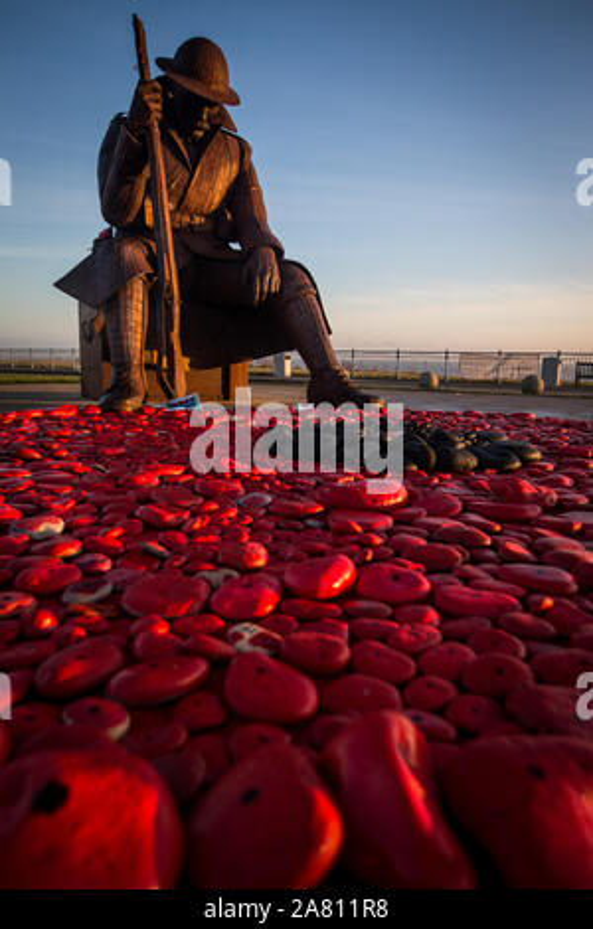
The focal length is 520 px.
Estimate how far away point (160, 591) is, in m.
1.029
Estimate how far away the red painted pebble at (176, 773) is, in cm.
60.2
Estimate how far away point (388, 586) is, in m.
1.091
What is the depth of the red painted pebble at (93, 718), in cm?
68.7
